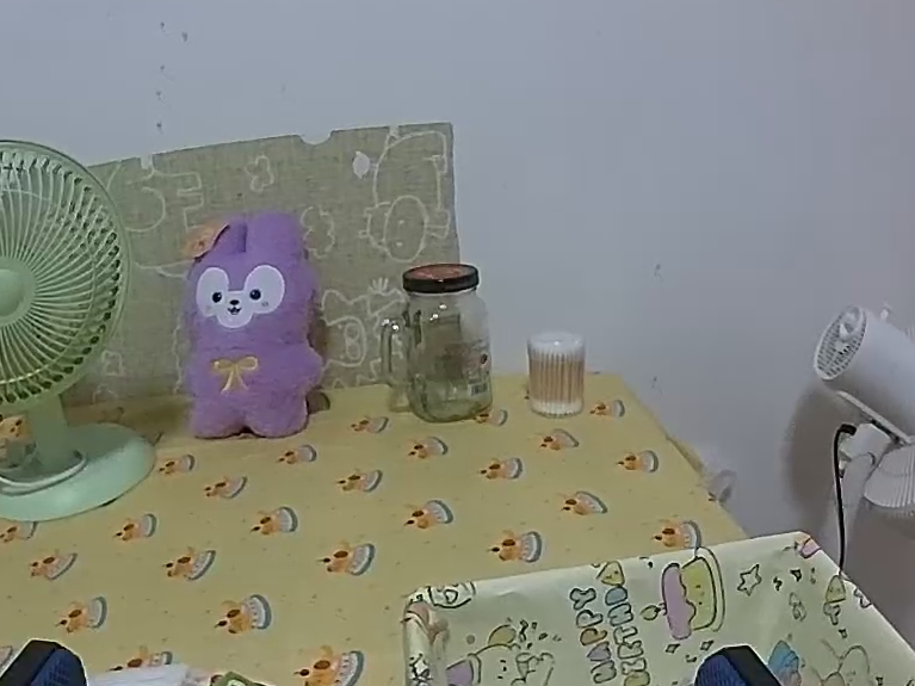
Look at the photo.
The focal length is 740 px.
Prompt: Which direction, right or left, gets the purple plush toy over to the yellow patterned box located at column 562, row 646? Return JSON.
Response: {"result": "right"}

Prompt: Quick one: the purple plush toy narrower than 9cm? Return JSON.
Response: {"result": false}

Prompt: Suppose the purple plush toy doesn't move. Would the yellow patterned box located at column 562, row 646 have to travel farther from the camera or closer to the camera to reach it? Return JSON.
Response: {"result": "farther"}

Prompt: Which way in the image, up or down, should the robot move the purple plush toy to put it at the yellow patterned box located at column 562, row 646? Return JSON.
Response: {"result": "down"}

